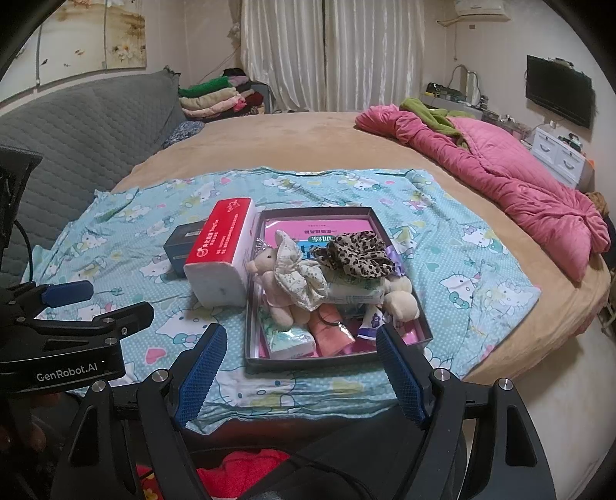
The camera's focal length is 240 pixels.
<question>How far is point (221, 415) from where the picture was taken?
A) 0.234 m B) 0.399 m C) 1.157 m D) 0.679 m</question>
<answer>A)</answer>
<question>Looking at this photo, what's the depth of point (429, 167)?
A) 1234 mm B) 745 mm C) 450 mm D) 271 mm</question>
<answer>B)</answer>
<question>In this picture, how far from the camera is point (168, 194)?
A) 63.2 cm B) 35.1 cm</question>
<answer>A)</answer>
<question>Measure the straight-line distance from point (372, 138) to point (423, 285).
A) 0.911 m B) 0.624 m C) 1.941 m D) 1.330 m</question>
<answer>A)</answer>
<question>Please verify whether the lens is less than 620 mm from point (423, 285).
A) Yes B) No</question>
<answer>A)</answer>
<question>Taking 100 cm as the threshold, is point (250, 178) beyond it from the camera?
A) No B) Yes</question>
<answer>A)</answer>
